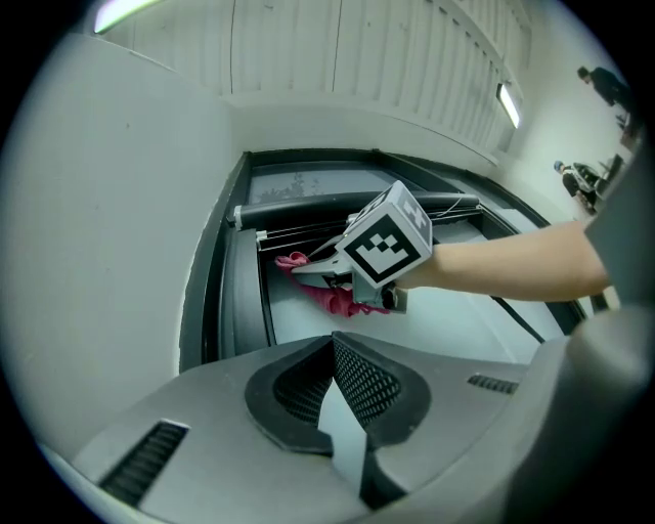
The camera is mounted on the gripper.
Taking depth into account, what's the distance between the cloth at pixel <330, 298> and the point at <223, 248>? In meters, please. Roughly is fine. About 0.18 meters.
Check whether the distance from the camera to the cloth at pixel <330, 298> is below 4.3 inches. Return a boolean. False
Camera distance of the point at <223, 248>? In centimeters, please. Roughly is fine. About 21 centimeters.
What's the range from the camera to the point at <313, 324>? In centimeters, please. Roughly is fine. About 22 centimeters.
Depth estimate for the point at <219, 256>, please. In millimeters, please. About 190 millimeters.
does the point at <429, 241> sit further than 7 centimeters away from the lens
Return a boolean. True
